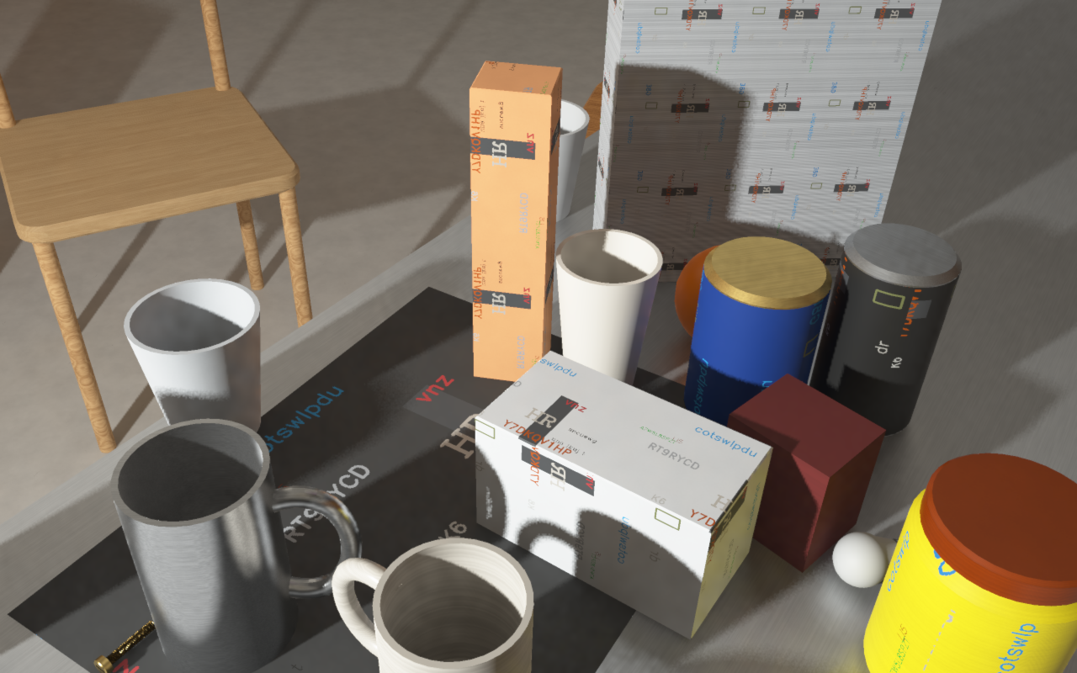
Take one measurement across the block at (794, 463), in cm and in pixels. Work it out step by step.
Real size: about 8.8 cm
Opposite edges: (753, 537), (832, 399)
Size in pixels = sqrt((832 - 753)^2 + (537 - 399)^2) = 159 px
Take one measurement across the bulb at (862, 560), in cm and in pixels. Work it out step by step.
Real size: about 2.8 cm
Opposite edges: (857, 587), (868, 533)
Size in pixels = sqrt((868 - 857)^2 + (587 - 533)^2) = 55 px
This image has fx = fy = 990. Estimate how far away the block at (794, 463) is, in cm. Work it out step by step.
Distance = focal length * real size / size in pixels = 990 * 8.8 / 159 = 54.8 cm
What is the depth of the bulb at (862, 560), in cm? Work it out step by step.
Distance = focal length * real size / size in pixels = 990 * 2.8 / 55 = 50.4 cm
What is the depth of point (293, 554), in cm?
53.4
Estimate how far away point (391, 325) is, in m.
0.703
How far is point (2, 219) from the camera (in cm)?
237.2
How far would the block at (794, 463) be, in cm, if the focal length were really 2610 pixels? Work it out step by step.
Distance = focal length * real size / size in pixels = 2610 * 8.8 / 159 = 144.5 cm
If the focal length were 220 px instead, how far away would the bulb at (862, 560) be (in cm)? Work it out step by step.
Distance = focal length * real size / size in pixels = 220 * 2.8 / 55 = 11.2 cm
